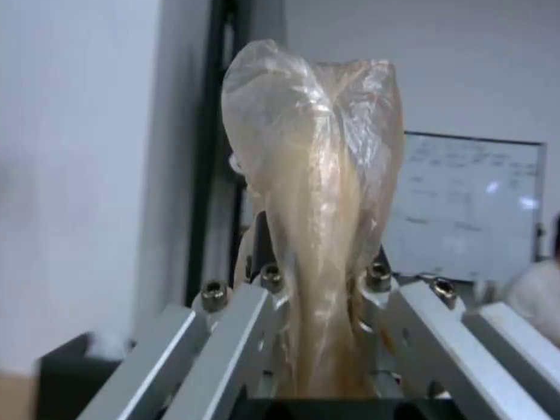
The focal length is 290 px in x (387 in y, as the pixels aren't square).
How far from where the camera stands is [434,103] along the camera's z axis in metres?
2.826

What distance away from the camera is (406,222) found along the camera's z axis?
8.955 ft

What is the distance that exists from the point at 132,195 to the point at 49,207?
0.677ft

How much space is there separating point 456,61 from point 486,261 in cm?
147.5

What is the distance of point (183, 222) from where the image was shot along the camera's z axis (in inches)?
35.75

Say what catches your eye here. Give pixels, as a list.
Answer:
- cream knotted bag (314, 171)

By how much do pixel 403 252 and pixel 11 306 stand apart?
270.1 centimetres

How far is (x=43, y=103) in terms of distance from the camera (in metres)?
0.695

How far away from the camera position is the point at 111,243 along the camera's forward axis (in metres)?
0.685

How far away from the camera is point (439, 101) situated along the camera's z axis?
2824mm

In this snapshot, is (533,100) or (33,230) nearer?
(33,230)

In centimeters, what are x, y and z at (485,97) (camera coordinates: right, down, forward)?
(198.5, -81.6, 278.9)

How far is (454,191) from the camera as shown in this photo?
2723 mm

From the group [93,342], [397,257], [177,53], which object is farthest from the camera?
[397,257]

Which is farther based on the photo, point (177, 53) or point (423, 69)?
point (423, 69)

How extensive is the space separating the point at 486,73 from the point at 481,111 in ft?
0.938

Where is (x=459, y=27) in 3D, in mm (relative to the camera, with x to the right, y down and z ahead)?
(1766, -1353, 2837)

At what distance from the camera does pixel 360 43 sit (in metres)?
2.933
